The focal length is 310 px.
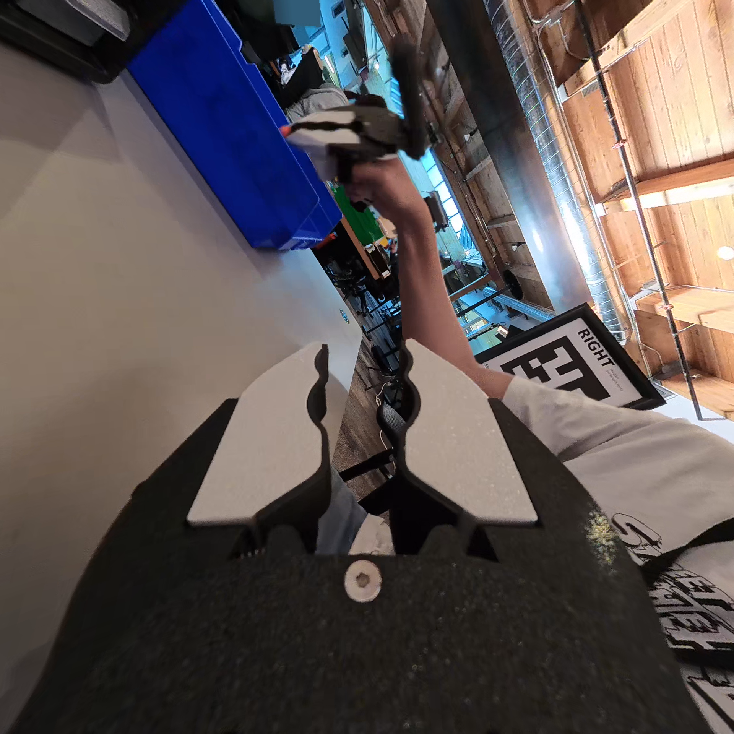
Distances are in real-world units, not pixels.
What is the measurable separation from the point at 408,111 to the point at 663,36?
3.781 metres

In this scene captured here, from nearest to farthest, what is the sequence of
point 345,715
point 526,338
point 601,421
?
point 345,715 → point 601,421 → point 526,338

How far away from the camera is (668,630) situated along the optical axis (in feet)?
0.737

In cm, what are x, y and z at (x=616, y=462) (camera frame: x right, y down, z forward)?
(27.8, 10.6, 34.4)

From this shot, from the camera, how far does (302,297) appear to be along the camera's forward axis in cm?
45.2

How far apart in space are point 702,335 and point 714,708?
4.836 meters

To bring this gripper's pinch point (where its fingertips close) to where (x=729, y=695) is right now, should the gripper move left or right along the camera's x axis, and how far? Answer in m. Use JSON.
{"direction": "right", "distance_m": 0.227}

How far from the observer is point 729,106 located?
225.6 centimetres

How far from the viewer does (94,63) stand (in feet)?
0.754

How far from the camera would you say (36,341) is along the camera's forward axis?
125 millimetres

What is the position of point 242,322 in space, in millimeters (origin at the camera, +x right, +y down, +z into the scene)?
(-110, -40, 272)

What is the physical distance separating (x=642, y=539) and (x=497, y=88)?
4.607 meters

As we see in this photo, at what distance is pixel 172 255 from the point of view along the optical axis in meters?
0.231

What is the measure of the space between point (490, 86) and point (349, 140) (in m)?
4.363

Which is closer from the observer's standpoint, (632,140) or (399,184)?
(399,184)

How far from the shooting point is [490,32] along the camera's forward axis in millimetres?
3185

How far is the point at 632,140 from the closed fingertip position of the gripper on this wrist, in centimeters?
455.1

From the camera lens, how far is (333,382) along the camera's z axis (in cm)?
39.4

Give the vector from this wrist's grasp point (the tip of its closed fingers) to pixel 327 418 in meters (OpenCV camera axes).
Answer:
(-0.041, 0.064, 0.183)

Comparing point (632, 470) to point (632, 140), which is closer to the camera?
point (632, 470)

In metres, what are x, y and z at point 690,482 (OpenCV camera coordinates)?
(0.318, 0.113, 0.302)

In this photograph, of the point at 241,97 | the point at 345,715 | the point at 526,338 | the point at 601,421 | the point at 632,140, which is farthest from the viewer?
the point at 632,140

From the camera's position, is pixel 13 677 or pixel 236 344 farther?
pixel 236 344

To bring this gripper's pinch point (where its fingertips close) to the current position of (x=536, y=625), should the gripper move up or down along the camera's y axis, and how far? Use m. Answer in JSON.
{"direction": "down", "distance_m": 0.047}

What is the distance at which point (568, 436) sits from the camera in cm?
39.2

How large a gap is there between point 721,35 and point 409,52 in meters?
3.539

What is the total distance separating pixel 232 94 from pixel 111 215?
8.46 inches
